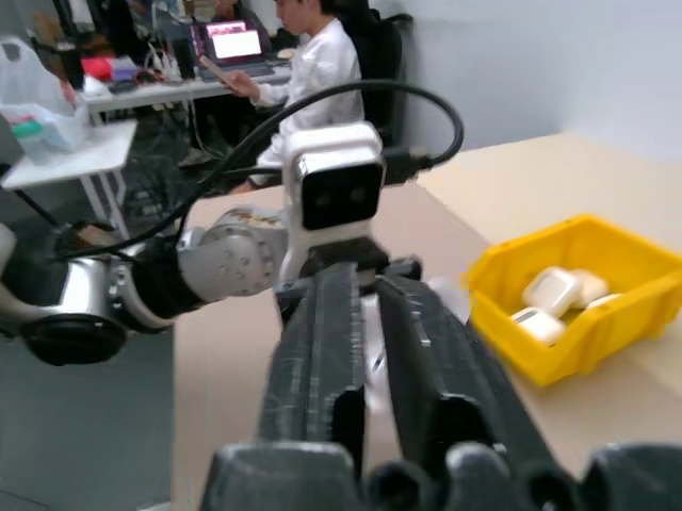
Operator: Say the depth of the surface at column 341, row 242. Roughly is fine. Answer in a sentence.
Robot: It's 22 cm away.
Operator: depth of the surface at column 577, row 130
Roughly is fine. Answer in a sentence.
Robot: The depth is 83 cm.
Operator: Tell me if the surface at column 633, row 415 is nearer to the camera than 53 cm.
Robot: Yes.
Operator: I want to know how far the surface at column 293, row 425 is from the camera. Roughly is fine. Tell me briefly.
Robot: 6 cm from the camera.
Operator: Give me the depth of the surface at column 489, row 457. Roughly is fine. Tell me briefly.
Robot: 5 cm, roughly.
Operator: Compare the depth of the surface at column 672, row 184 and the surface at column 305, row 263. Which is farther? Answer in a sentence.
Robot: That would be the surface at column 672, row 184.
